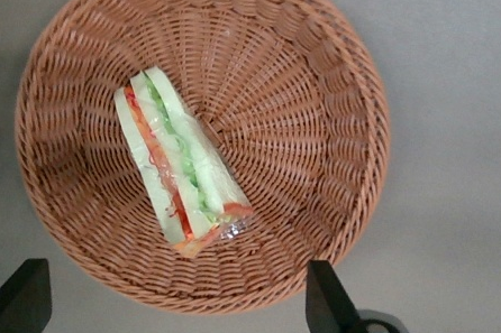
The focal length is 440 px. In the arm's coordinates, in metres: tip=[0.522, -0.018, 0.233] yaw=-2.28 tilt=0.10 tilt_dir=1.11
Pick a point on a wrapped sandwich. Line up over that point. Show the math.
Wrapped sandwich: pixel (176, 165)
Where the gripper would land: (215, 162)
Error right in the picture: about -0.026 m
Error up in the picture: about -0.001 m
Picture right, in the arm's axes = (cos(yaw), sin(yaw)) = (cos(-2.28), sin(-2.28)) = (-0.651, -0.759)
Picture up, in the arm's axes = (-sin(yaw), cos(yaw)) = (0.759, -0.651)
Move = error right * picture right + error up * picture up = -0.026 * (-0.651, -0.759) + (-0.001) * (0.759, -0.651) = (0.016, 0.020) m
Target = tip + move = (0.522, -0.018) + (0.016, 0.020) = (0.538, 0.002) m
Distance to move = sqrt(0.016^2 + 0.020^2) = 0.026 m
Lined up already (within 0.02 m)? 0.026 >= 0.02, so no
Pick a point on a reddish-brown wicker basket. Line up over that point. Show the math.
Reddish-brown wicker basket: pixel (324, 65)
Where the gripper would land: (215, 162)
Error right in the picture: about 0.081 m
Error up in the picture: about 0.063 m
Picture right, in the arm's axes = (cos(yaw), sin(yaw)) = (cos(-2.28), sin(-2.28)) = (-0.651, -0.759)
Picture up, in the arm's axes = (-sin(yaw), cos(yaw)) = (0.759, -0.651)
Move = error right * picture right + error up * picture up = 0.081 * (-0.651, -0.759) + 0.063 * (0.759, -0.651) = (-0.005, -0.102) m
Target = tip + move = (0.522, -0.018) + (-0.005, -0.102) = (0.517, -0.120) m
Distance to move = sqrt((-0.005)^2 + (-0.102)^2) = 0.102 m
Lined up already (within 0.02 m)? 0.102 >= 0.02, so no
